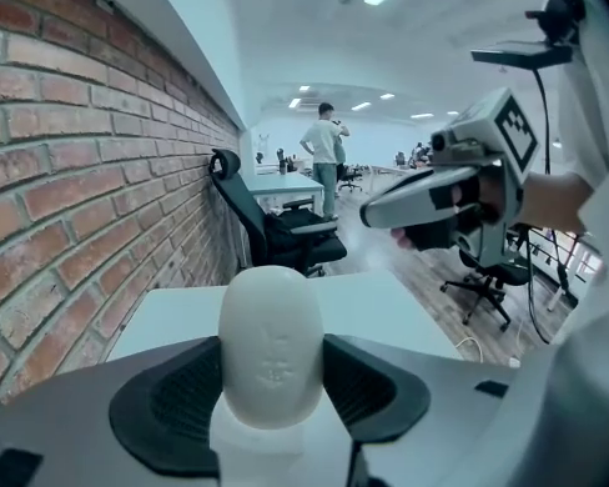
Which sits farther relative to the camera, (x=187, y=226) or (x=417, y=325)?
(x=187, y=226)

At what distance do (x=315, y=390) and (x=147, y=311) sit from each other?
1.278 ft

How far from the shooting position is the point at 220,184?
783 mm

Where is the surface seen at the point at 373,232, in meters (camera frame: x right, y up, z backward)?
(0.986, 0.152, -2.656)

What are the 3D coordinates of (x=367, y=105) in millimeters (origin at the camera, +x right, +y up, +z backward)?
(1806, 3689, -4441)

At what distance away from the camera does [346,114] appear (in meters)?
4.544

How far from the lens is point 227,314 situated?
8.6 centimetres

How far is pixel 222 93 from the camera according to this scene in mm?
864

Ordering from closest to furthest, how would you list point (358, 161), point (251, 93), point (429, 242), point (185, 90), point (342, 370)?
1. point (342, 370)
2. point (429, 242)
3. point (185, 90)
4. point (251, 93)
5. point (358, 161)

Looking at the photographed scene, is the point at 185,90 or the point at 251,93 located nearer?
the point at 185,90

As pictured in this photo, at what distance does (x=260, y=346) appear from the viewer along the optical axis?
7.9cm

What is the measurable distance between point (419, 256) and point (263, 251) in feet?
6.281

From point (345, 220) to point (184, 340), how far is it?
3016 mm

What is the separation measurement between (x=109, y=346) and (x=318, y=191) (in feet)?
5.035

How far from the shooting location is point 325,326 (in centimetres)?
30.5

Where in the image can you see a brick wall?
(26, 186)

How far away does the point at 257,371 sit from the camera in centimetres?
7.7

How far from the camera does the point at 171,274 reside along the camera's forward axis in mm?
465

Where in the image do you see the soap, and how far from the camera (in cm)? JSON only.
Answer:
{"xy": [271, 336], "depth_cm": 8.1}
